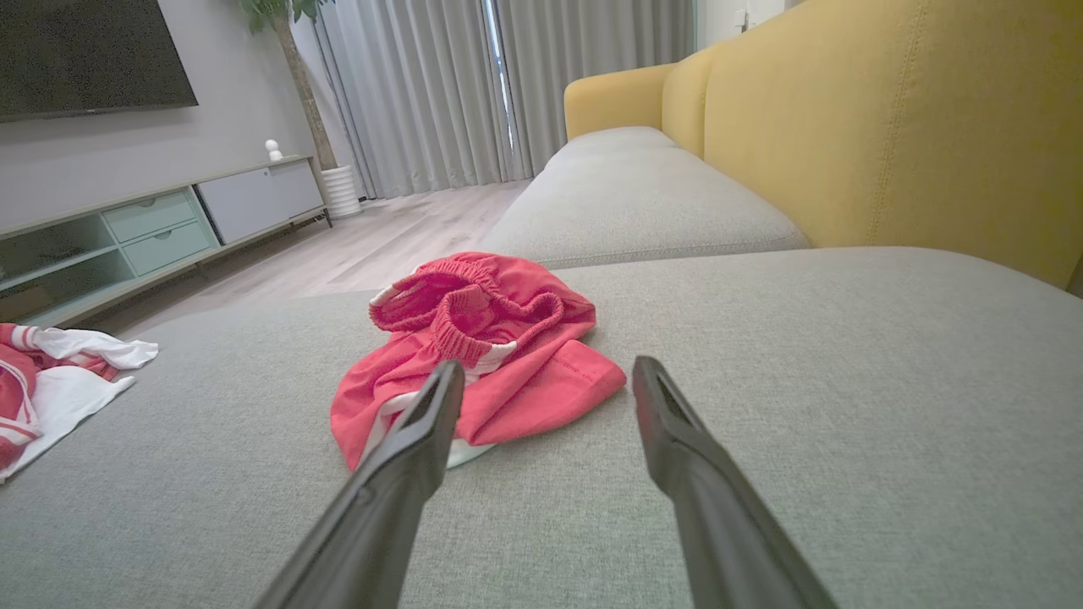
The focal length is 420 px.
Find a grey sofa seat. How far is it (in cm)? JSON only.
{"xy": [874, 370], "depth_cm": 24.9}
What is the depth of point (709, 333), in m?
0.303
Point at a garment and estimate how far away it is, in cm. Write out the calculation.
Position in the image: (483, 311)
Opposite edges: (333, 403), (593, 308)
Apparent span = √((593 − 333)² + (403 − 308)²) = 277 px
Actual span ≈ 19.2 cm
Distance = focal length × actual span / apparent span = 420 × 19.2 / 277 = 29.1 cm
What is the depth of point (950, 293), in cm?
32.3
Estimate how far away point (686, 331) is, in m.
0.309
